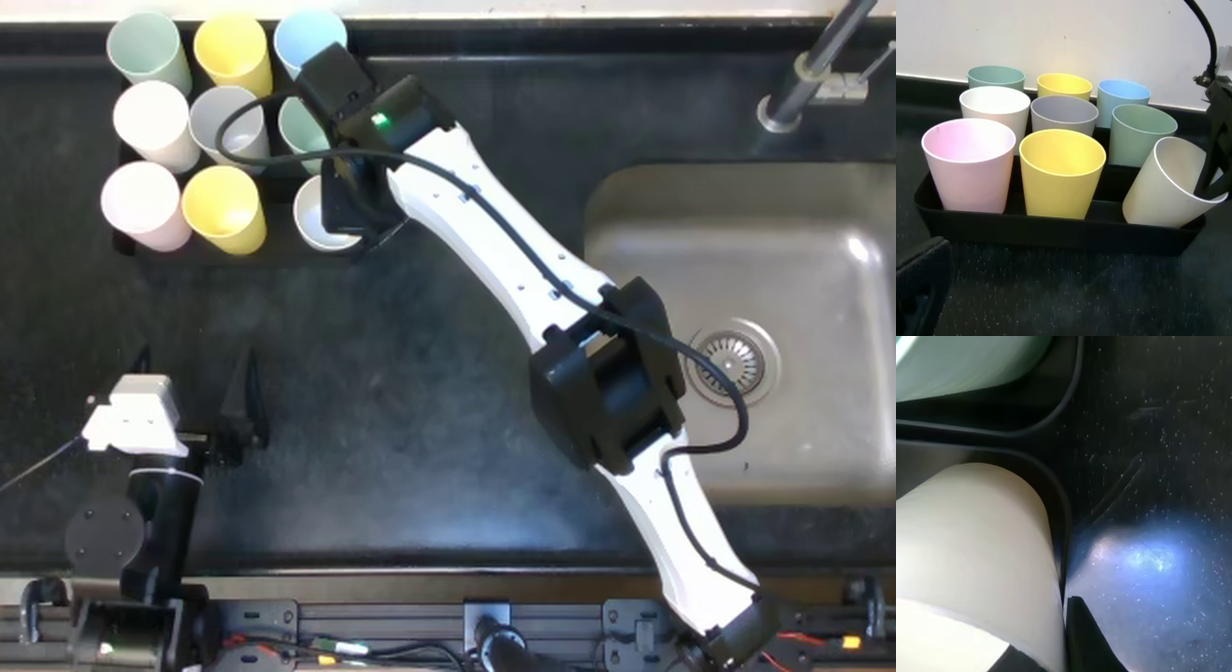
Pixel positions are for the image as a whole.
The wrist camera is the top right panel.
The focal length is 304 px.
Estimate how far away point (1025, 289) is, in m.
0.25
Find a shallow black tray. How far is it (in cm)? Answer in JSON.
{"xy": [1058, 232], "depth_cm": 26.9}
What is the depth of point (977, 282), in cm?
24.7
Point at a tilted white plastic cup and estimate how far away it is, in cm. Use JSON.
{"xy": [1167, 186], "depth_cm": 25.5}
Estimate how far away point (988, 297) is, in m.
0.24
